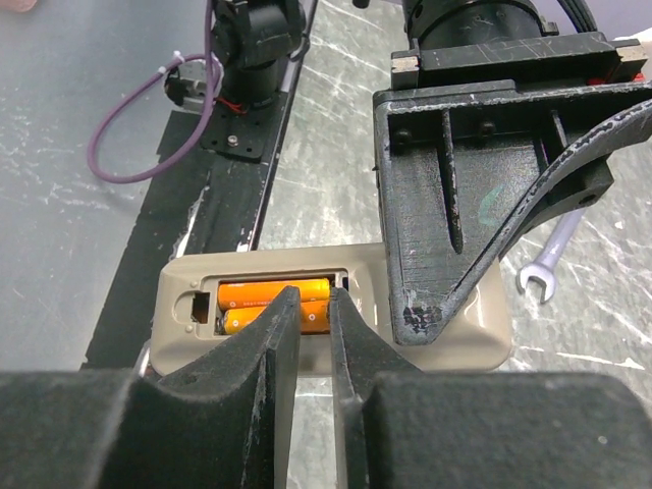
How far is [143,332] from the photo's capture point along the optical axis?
0.406 metres

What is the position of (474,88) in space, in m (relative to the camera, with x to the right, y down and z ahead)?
(0.051, -0.054, 0.152)

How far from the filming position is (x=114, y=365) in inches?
15.39

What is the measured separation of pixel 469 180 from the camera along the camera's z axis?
0.156 meters

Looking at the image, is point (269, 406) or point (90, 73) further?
point (90, 73)

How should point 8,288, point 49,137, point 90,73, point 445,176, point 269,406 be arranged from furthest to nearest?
1. point 90,73
2. point 49,137
3. point 8,288
4. point 445,176
5. point 269,406

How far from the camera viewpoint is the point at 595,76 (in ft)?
0.527

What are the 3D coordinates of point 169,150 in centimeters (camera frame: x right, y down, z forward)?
(-17.5, -10.6, 49.6)

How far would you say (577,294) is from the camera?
1.629 feet

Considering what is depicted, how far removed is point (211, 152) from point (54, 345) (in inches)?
9.84

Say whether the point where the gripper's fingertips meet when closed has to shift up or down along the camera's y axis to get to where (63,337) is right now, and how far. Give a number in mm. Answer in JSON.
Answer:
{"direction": "down", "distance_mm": 66}

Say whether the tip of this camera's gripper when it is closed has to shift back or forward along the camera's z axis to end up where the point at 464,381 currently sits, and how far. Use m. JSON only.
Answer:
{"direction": "back", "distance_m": 0.116}

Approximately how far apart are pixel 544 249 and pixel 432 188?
0.418m

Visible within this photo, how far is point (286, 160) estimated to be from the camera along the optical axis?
1.705 feet

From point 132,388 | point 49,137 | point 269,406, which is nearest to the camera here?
point 132,388

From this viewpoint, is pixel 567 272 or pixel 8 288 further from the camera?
pixel 567 272

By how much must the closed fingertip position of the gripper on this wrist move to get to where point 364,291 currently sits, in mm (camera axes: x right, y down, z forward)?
(18, -1, 10)

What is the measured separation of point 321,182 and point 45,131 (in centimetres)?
31.1

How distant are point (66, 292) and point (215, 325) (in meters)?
0.324

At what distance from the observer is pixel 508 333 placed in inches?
5.86

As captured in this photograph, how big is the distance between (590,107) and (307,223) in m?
0.355

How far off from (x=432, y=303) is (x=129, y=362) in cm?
33.8

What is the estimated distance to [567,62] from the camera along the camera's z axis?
15.5 centimetres

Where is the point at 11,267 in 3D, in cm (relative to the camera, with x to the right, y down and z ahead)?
(-29.8, 2.2, 41.8)

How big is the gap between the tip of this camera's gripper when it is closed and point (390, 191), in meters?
0.045

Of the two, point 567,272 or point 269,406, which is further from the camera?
point 567,272

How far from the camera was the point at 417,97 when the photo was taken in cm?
15.3
